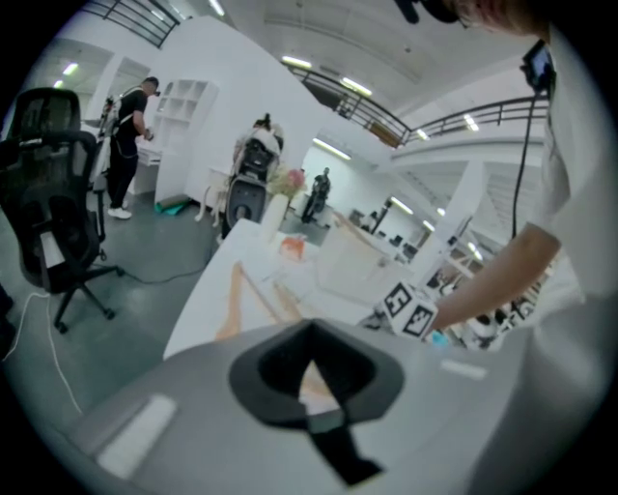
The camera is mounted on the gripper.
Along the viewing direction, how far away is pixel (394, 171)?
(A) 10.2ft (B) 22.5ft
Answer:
A
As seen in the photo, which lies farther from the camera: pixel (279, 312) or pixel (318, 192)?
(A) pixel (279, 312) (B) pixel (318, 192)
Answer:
B
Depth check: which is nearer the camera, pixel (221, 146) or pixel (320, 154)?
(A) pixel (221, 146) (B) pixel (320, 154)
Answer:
A
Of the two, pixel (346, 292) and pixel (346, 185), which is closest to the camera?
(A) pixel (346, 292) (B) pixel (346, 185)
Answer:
A
